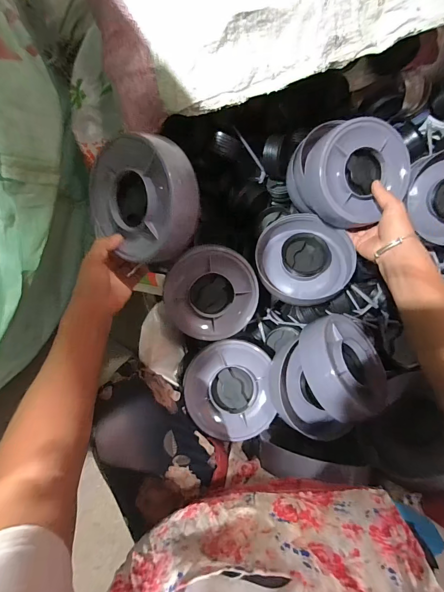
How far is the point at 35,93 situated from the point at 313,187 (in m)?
0.411

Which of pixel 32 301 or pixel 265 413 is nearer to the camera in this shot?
pixel 265 413

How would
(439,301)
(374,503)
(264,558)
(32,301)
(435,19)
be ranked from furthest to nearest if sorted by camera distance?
1. (32,301)
2. (435,19)
3. (439,301)
4. (374,503)
5. (264,558)

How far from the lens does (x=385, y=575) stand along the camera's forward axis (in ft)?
0.616

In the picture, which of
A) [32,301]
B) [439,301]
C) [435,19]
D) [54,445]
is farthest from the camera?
[32,301]

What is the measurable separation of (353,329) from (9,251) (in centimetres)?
49.0

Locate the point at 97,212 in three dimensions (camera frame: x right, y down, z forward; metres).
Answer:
(-0.168, -0.113, 0.417)

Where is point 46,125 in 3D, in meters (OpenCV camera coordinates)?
(-0.242, -0.235, 0.424)

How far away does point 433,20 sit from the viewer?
1.323ft

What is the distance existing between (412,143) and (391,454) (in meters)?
0.526

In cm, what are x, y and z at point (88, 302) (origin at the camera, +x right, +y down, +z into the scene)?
(-16.5, 0.8, 38.1)

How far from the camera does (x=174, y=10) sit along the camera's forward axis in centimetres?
44.1

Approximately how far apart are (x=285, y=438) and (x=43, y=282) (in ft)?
1.823

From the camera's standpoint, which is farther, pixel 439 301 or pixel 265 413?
pixel 265 413

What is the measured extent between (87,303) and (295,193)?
1.274 feet

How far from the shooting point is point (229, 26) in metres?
0.409

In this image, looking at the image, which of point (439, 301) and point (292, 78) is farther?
point (292, 78)

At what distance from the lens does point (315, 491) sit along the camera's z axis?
0.915 feet

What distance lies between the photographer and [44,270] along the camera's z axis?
625mm

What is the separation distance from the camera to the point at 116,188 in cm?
39.8

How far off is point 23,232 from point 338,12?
1.648 ft

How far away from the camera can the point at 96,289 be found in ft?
1.283

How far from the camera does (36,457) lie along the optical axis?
29.1 cm
